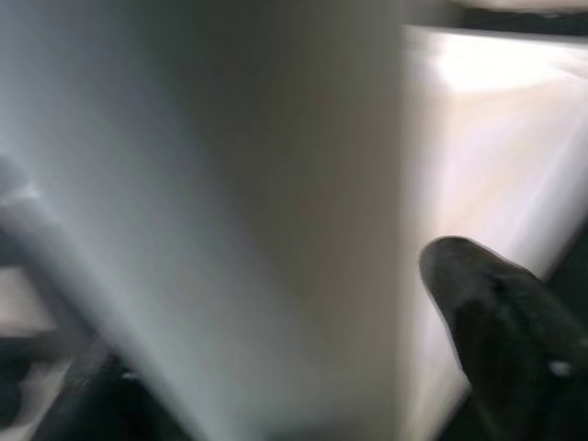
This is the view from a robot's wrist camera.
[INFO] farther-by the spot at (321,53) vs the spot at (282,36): 2 centimeters.
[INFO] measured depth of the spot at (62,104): 6 centimeters.
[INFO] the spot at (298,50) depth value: 7 centimeters.
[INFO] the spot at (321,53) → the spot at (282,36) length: 2 centimeters.
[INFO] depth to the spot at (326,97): 8 centimeters.
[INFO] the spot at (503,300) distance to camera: 7 centimeters.
